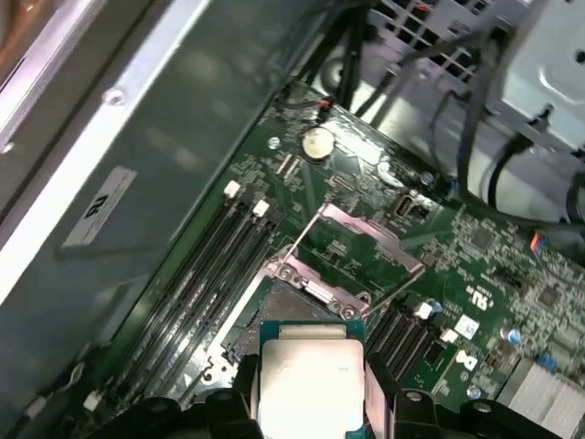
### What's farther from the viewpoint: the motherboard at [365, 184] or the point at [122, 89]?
The motherboard at [365, 184]

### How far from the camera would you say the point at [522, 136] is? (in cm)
Roughly 24.7 cm

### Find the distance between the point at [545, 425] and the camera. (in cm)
Roughly 22.6 cm

